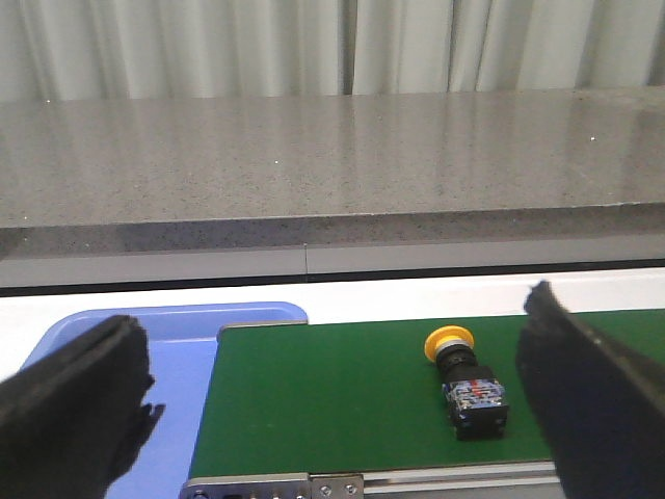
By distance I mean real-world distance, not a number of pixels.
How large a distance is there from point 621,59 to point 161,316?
3.878 ft

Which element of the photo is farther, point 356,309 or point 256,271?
point 256,271

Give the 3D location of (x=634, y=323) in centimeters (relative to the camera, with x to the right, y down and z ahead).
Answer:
(25.5, 8.3, 43.5)

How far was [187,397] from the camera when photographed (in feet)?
1.543

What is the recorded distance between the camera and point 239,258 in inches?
24.57

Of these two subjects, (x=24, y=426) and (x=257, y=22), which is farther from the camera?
(x=257, y=22)

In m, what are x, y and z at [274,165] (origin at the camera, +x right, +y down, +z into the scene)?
(-0.087, -0.090, 0.756)

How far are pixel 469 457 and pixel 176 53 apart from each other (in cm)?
107.8

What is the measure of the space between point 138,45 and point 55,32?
0.538 ft

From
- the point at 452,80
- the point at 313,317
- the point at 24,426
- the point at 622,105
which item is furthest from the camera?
the point at 452,80

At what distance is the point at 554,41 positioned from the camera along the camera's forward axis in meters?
1.168

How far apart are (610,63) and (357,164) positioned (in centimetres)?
82.0

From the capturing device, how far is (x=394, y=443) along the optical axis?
13.50 inches

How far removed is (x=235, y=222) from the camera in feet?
1.952

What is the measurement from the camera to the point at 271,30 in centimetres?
109.1

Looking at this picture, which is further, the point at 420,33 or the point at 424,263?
the point at 420,33

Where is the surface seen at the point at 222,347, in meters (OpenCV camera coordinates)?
(-0.094, 0.103, 0.434)

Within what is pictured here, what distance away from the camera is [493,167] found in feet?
2.383

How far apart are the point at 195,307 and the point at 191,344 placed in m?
0.039

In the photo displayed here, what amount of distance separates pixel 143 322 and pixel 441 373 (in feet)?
1.033

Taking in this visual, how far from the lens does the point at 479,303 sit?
0.597 metres

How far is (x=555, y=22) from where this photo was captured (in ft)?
3.777

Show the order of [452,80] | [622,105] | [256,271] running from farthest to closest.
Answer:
1. [452,80]
2. [622,105]
3. [256,271]
